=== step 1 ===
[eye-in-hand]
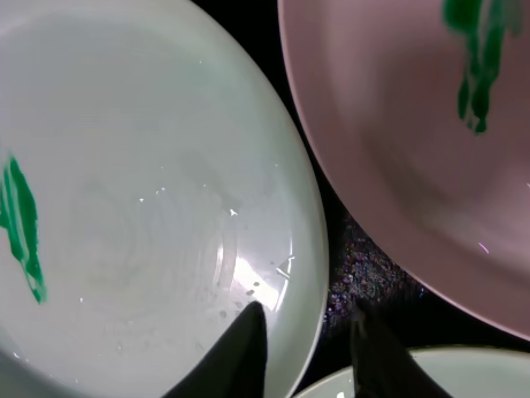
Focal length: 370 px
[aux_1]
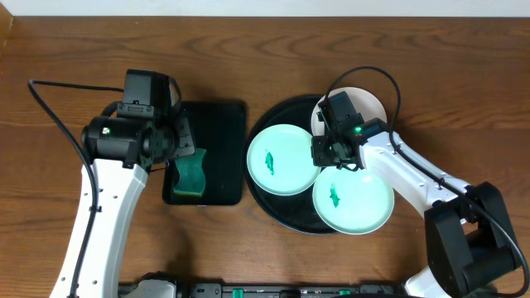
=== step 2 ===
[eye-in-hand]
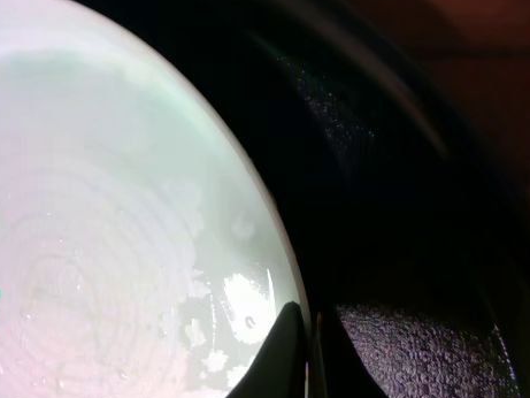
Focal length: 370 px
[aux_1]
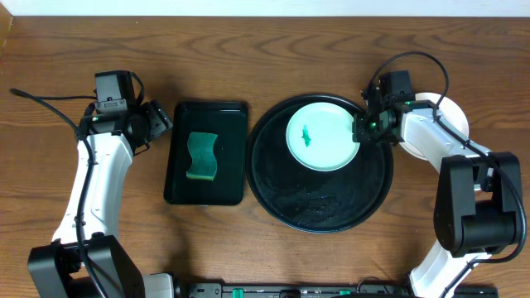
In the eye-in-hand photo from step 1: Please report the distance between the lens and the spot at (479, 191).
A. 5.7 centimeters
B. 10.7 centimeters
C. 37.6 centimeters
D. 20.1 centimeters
B
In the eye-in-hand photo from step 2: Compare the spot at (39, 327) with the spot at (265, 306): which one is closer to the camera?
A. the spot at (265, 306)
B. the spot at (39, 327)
A
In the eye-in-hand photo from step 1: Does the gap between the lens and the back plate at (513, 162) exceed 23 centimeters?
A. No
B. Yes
A
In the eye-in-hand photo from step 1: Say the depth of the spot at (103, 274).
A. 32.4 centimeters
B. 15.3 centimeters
B
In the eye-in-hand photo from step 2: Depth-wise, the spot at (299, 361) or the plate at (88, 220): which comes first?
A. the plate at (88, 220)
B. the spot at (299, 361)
B
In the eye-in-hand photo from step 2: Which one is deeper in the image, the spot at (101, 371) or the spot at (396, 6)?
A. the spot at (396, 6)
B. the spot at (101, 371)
B
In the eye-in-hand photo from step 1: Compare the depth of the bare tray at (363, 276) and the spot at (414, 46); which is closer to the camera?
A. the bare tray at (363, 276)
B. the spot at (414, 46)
B
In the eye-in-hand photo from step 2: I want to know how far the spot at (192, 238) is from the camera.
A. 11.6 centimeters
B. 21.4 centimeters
A
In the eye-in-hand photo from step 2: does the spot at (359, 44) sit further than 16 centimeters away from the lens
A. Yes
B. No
B
